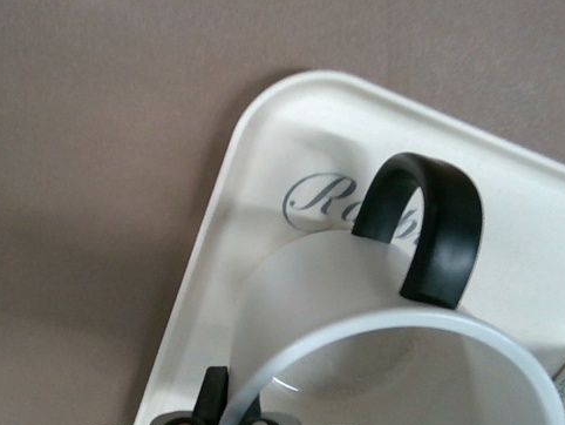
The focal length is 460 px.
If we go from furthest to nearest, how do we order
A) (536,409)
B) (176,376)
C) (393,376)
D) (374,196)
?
(176,376)
(393,376)
(374,196)
(536,409)

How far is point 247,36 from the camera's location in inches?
6.59

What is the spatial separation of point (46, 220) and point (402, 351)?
15.0 cm

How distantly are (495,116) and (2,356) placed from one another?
233 mm

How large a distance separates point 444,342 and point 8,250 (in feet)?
0.56

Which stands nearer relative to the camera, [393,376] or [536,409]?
[536,409]

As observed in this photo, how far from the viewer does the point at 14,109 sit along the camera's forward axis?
163 mm

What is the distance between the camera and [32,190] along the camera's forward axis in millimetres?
172

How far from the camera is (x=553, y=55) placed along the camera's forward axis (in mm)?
185

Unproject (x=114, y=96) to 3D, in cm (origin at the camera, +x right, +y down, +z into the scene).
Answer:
(-6.2, -4.2, 16.7)

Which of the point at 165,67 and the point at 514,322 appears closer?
the point at 165,67

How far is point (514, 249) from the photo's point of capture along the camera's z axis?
206 mm

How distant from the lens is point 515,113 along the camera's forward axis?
7.50 inches

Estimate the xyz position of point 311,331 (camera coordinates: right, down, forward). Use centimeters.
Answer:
(0.6, 2.7, 10.1)

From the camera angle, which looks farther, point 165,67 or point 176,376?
point 176,376

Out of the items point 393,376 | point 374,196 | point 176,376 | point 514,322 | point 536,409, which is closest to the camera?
point 536,409

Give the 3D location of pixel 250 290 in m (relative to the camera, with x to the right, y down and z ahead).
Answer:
(-0.012, 0.028, 0.164)

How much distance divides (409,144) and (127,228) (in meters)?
0.12

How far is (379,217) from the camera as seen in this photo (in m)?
0.15

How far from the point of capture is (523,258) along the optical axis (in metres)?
0.21

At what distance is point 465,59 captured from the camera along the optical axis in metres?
0.18

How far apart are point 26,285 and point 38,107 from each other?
2.90 inches

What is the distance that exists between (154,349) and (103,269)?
4.4 centimetres
